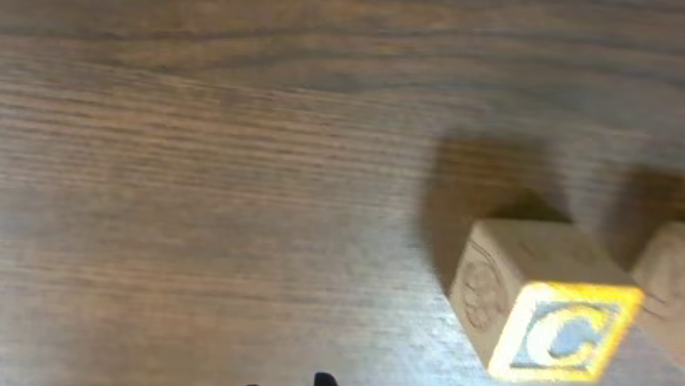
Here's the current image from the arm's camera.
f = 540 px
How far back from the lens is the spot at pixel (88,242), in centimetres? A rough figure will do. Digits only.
14
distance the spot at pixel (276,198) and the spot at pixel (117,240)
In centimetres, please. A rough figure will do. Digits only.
4
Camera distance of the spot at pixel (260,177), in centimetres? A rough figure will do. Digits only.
14
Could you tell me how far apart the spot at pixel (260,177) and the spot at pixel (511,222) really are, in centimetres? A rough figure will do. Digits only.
7
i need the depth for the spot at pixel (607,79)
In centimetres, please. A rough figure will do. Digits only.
14
